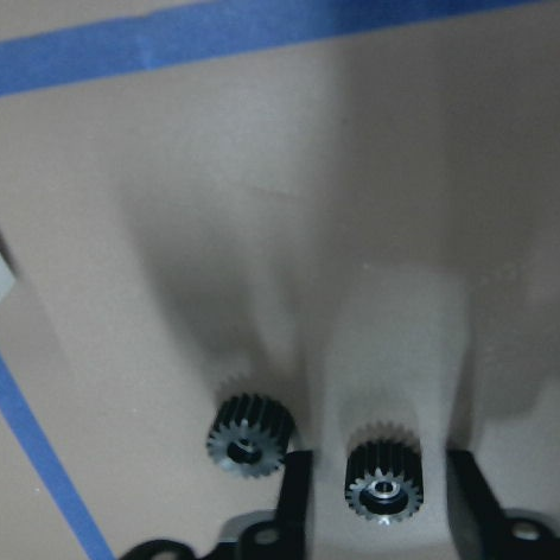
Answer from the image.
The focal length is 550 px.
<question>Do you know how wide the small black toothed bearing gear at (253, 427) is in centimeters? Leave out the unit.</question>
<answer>2.0</answer>
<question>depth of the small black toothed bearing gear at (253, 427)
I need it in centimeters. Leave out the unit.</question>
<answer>14.2</answer>
